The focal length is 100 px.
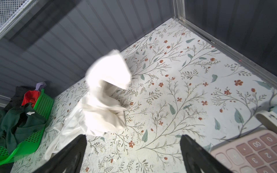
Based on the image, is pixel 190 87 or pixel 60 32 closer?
pixel 190 87

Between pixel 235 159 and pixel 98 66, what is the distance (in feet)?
1.183

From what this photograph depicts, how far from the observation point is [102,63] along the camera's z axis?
0.277m

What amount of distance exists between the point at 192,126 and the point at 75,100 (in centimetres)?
57.7

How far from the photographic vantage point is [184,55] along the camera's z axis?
364 millimetres

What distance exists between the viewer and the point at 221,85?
10.35 inches

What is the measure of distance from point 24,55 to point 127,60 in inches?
21.10

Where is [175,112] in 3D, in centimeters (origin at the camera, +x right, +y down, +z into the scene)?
(12.1, 7.7, 28.5)

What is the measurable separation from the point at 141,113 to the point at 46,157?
488mm

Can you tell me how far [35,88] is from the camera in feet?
2.175

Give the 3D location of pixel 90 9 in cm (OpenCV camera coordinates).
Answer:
(-19.3, -31.5, 43.8)

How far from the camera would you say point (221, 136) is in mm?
217

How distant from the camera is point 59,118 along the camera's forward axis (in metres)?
0.544

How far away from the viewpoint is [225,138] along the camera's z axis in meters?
0.212

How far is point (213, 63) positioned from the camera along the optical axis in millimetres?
299

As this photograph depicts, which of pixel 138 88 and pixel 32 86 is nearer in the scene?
pixel 138 88

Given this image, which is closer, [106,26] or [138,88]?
[138,88]
